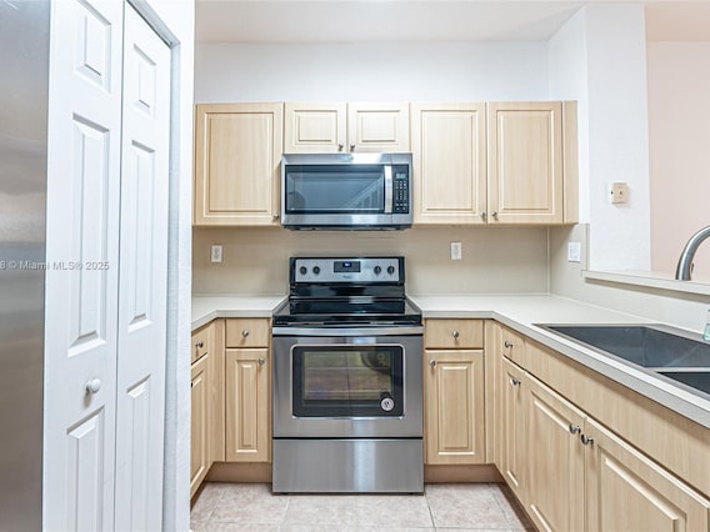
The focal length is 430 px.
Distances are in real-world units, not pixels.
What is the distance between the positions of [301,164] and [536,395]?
157cm

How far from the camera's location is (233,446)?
2.09 m

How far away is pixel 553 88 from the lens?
8.65 ft

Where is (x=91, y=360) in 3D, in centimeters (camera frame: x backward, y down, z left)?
(-97, 22, 61)

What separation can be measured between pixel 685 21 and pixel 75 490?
3439 millimetres

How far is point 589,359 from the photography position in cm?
119

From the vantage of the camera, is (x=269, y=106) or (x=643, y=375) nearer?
(x=643, y=375)

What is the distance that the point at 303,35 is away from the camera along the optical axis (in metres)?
2.56

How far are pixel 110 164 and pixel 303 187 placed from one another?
1.32 metres

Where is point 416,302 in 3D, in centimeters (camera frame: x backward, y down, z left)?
(-240, 21, -34)

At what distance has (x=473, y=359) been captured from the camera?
2.11 m

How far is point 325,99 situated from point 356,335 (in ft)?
4.97

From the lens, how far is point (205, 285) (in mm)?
2685

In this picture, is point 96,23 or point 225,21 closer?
point 96,23

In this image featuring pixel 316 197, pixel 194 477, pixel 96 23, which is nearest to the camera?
pixel 96 23

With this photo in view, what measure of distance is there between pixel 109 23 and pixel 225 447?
182 cm

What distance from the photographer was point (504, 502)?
2.02 m

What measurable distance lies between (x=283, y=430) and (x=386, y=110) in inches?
69.9

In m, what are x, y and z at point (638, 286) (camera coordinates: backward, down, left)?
(-1.86, 0.09, -1.22)

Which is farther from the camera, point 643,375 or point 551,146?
point 551,146

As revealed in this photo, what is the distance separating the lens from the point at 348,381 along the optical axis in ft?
6.77

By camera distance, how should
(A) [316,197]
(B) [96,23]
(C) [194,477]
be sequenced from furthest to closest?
(A) [316,197] > (C) [194,477] > (B) [96,23]

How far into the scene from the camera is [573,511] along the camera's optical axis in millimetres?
1341
